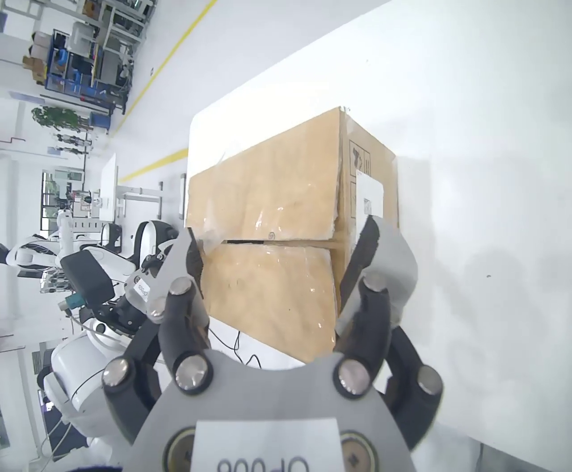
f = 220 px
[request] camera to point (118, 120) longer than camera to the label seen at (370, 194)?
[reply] yes
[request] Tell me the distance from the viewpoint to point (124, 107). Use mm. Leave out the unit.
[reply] 4263
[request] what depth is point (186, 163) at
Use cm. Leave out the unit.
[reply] 218.9
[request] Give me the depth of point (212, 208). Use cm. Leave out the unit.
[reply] 32.4
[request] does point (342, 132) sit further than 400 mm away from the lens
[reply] no
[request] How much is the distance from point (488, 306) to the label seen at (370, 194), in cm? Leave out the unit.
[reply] 19.0
